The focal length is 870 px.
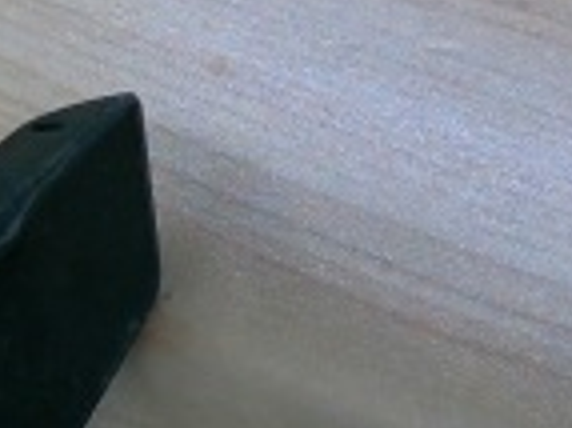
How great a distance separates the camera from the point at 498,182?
0.341 feet

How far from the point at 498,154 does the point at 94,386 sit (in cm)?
5.3

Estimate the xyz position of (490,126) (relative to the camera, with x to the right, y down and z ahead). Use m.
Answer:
(0.026, -0.011, 0.106)

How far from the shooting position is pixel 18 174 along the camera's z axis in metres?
0.075

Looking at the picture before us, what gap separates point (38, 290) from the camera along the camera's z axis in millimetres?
73

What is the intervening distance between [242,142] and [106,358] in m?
0.036

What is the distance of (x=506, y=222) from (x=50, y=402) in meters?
0.054

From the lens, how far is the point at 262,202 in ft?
0.355

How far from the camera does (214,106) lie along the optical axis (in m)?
0.114

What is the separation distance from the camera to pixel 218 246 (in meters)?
0.107

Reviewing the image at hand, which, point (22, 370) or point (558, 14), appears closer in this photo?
point (22, 370)

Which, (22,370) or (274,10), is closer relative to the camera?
(22,370)

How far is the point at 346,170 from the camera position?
108mm

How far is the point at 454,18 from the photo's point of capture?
4.42 inches

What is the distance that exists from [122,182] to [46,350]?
0.061ft

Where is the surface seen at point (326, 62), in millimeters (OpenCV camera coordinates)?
(5, -20, 113)

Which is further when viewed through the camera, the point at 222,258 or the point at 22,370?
the point at 222,258

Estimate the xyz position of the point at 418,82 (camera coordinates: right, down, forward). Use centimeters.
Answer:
(1.7, -1.7, 11.0)

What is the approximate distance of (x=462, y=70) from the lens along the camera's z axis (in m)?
0.110

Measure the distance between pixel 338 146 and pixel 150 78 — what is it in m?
0.027

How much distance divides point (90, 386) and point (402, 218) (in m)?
0.041
